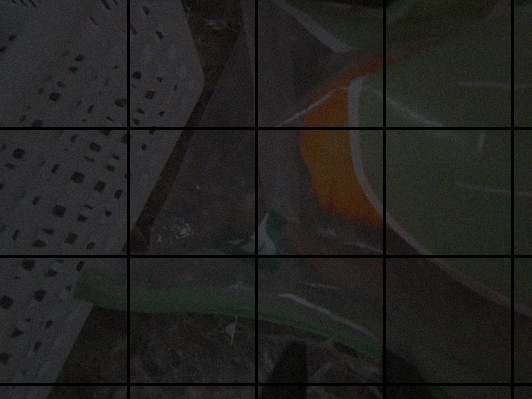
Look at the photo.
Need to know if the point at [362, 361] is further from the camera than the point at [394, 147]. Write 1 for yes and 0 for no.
1

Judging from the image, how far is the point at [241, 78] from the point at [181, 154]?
About 55 mm

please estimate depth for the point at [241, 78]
About 204 mm

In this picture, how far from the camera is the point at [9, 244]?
About 145 mm

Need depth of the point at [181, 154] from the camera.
About 204 mm

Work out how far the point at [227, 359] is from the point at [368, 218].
About 101 mm

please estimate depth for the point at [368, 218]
About 107 mm

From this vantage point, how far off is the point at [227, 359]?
About 166 mm

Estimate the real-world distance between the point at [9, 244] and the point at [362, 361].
About 143 mm

